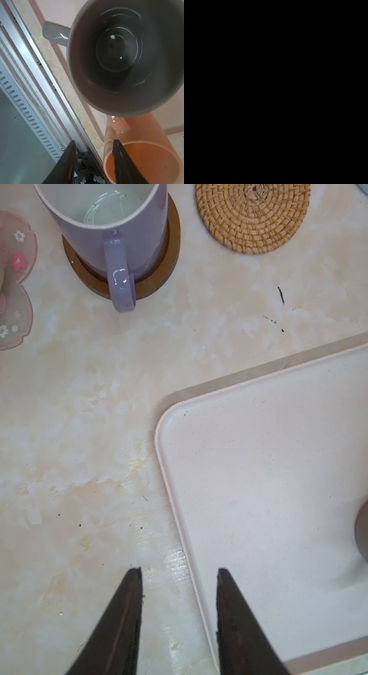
(1) Align with the metal rail at (40, 81): left or right?
Solution: left
(2) Moving forward 30 cm along where it's aimed, does the hand stay short of the metal rail at (40, 81)?
Solution: no
